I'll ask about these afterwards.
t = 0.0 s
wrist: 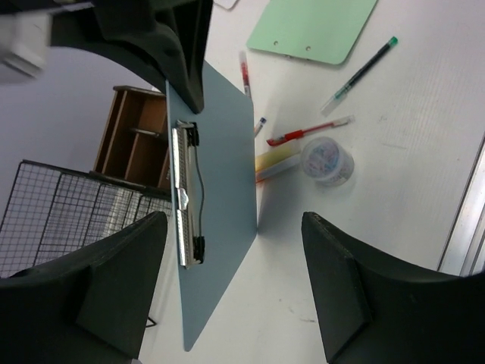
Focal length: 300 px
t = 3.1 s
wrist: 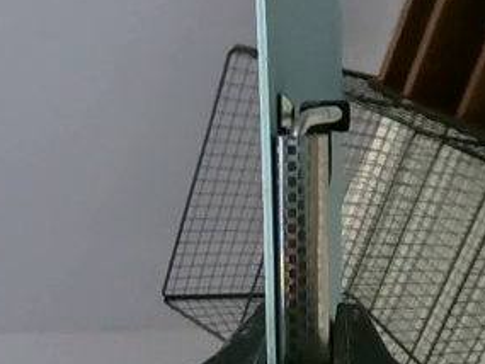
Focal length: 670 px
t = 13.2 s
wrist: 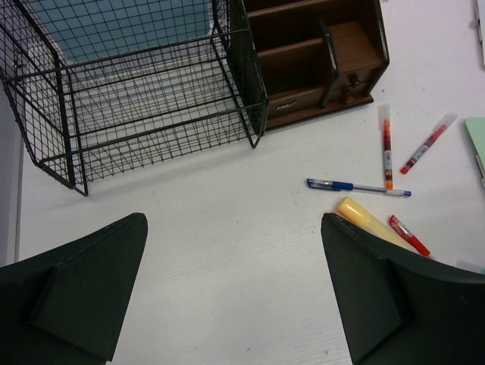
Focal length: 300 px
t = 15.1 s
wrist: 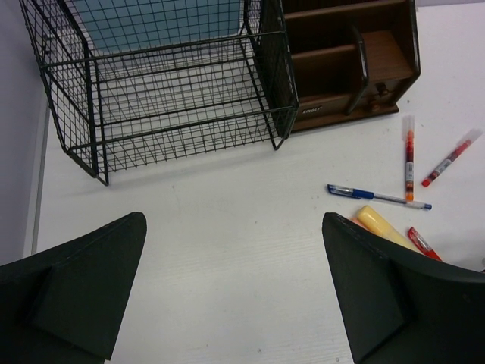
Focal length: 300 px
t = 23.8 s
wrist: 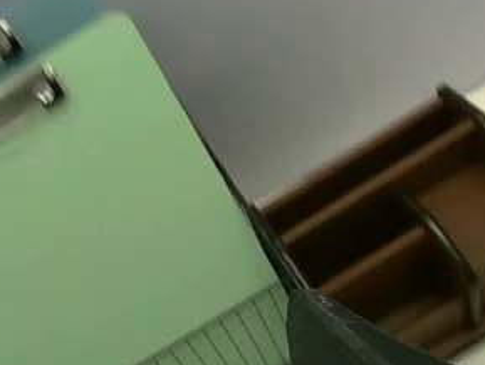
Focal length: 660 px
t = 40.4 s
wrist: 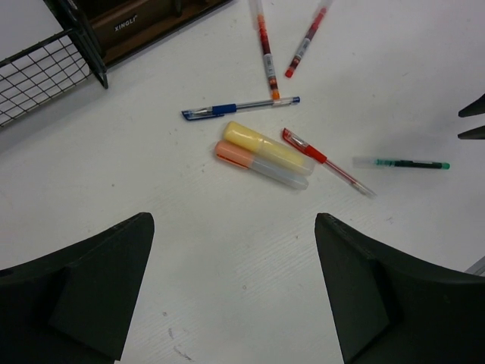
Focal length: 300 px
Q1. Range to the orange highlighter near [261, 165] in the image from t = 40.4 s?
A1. 34.7 cm

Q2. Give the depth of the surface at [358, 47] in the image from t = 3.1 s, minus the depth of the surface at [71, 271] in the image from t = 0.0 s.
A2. 61.3 cm

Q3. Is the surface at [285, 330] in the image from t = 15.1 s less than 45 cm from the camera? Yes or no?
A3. yes

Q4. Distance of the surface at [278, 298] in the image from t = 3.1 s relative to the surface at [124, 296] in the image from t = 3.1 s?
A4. 65.1 cm

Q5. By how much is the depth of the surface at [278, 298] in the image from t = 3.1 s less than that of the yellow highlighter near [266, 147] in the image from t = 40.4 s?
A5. 23.6 cm

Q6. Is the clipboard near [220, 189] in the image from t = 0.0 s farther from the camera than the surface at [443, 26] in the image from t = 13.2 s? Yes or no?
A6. no

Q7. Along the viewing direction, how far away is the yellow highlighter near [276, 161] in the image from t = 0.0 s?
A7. 48.7 cm

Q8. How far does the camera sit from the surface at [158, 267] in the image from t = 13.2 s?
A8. 37.8 cm

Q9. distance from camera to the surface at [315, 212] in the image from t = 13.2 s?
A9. 40.9 cm

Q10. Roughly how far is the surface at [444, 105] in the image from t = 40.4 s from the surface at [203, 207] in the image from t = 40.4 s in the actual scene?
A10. 37.1 cm

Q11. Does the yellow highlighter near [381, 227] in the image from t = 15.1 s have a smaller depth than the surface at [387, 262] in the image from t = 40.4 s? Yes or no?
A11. no

